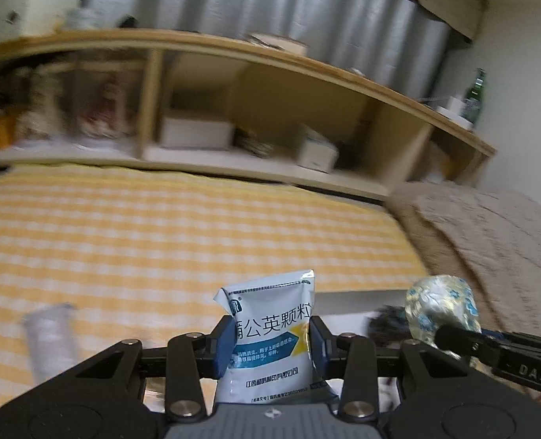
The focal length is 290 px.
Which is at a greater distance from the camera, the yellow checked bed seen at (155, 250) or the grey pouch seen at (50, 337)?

The yellow checked bed

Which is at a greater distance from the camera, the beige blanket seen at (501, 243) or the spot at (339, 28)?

The spot at (339, 28)

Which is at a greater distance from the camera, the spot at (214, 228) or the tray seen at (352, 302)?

The spot at (214, 228)

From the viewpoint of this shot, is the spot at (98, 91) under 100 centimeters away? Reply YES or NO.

YES

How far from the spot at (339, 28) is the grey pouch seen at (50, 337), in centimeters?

Around 108.6 centimeters

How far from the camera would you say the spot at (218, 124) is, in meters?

Around 0.719 meters

